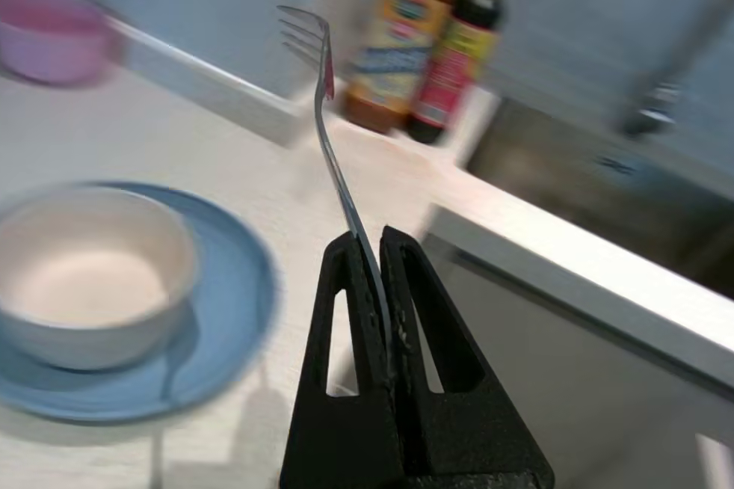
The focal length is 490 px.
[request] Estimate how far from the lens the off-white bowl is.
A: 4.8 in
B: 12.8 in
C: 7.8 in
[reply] B
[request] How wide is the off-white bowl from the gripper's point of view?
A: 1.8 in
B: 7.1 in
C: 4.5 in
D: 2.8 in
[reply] C
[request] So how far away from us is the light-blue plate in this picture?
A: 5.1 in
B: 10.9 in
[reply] B
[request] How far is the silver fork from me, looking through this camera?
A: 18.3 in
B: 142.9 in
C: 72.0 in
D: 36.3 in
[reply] A
